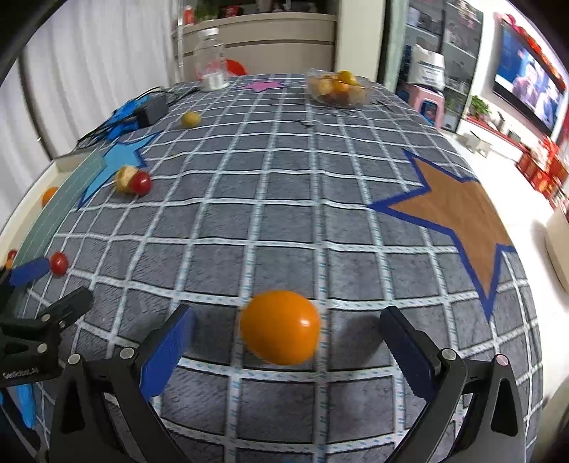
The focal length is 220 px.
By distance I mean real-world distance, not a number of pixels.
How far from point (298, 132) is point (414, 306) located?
0.213m

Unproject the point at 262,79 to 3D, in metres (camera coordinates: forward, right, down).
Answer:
(0.428, -0.058, -0.401)

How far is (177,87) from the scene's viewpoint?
45.6 centimetres

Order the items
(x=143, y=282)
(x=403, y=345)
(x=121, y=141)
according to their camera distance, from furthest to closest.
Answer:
(x=121, y=141)
(x=143, y=282)
(x=403, y=345)

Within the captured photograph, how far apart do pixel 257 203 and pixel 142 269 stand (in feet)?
0.320

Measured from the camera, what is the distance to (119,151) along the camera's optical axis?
0.239m

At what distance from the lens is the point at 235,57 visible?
1065 mm

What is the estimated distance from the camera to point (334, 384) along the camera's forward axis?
0.294ft

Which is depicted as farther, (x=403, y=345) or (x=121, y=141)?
(x=121, y=141)

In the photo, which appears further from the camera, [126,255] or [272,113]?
[272,113]

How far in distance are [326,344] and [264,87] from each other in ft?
1.531

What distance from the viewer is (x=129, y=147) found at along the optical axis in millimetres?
240

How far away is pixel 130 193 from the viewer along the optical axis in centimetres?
17.6

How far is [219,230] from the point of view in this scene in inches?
5.74

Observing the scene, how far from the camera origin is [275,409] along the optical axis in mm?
83

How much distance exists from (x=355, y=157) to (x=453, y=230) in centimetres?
11.7

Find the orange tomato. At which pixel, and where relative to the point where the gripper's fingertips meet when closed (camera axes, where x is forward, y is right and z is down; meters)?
(280, 326), offset (-0.048, -0.004, -0.004)

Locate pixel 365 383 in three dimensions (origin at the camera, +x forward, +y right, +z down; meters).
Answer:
(0.089, 0.039, 0.070)
